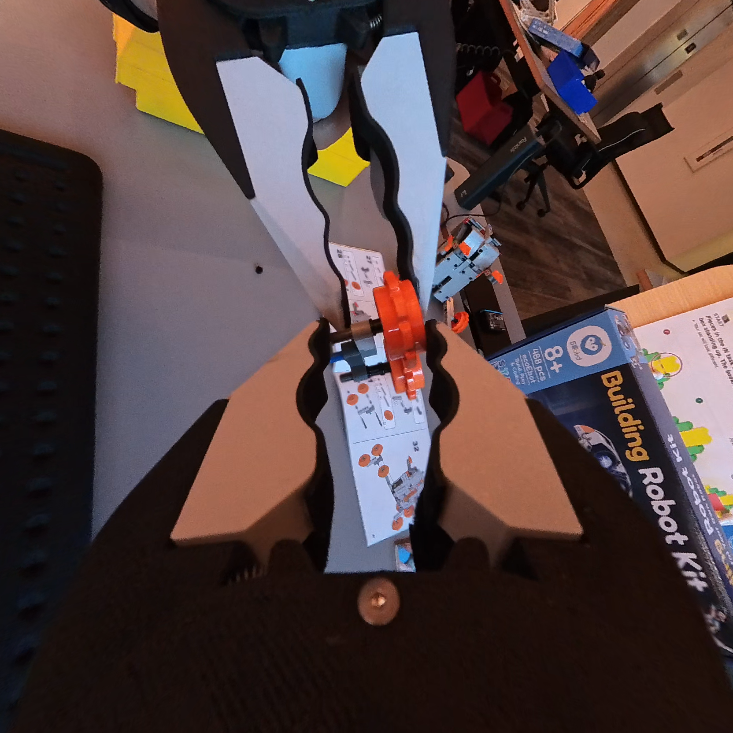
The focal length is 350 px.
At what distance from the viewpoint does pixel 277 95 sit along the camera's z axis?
11.6cm

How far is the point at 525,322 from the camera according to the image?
187.0cm

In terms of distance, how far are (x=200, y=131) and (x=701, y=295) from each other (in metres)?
0.618

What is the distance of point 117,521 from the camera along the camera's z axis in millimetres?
68

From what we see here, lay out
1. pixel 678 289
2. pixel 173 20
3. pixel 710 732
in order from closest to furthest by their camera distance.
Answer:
pixel 710 732 < pixel 173 20 < pixel 678 289

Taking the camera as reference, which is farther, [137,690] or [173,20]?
[173,20]

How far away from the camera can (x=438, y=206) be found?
0.441 feet

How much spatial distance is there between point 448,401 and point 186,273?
1.103 feet

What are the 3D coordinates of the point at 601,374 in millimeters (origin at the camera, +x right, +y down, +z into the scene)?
(250, 7, 362)

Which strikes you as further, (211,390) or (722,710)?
(211,390)

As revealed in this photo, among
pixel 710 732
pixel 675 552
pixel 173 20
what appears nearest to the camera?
pixel 710 732

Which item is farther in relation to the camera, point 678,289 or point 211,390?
point 678,289

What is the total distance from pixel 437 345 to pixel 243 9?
0.119 meters

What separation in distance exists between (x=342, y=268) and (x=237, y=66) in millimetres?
360

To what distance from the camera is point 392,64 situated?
11.8 cm

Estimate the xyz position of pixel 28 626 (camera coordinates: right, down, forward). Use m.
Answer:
(-0.187, 0.144, 0.215)

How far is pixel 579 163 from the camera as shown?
98.26 inches

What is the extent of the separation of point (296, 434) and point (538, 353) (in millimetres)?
406

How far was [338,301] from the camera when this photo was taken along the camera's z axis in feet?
0.461

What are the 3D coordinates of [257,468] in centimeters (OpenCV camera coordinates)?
(-2.2, 2.1, 7.7)

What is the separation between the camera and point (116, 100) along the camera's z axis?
1.213 feet

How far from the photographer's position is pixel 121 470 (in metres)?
0.276

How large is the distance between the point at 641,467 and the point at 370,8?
1.329 ft
